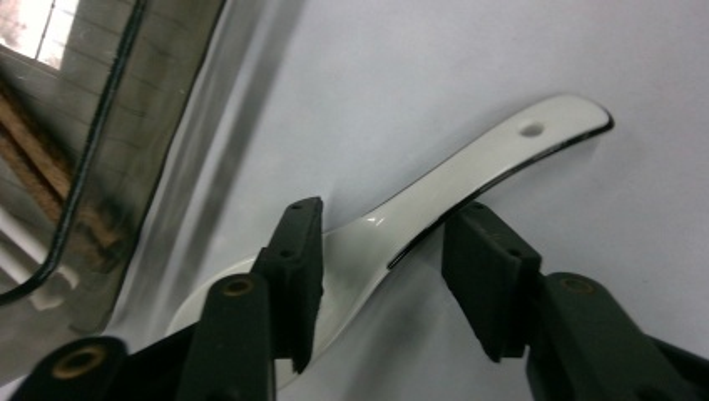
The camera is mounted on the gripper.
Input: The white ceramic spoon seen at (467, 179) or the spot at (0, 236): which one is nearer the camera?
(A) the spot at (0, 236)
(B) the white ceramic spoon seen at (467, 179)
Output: (B) the white ceramic spoon seen at (467, 179)
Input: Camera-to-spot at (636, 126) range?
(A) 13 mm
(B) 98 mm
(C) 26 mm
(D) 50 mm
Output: (B) 98 mm
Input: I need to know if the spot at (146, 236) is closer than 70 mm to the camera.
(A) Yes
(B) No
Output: (B) No
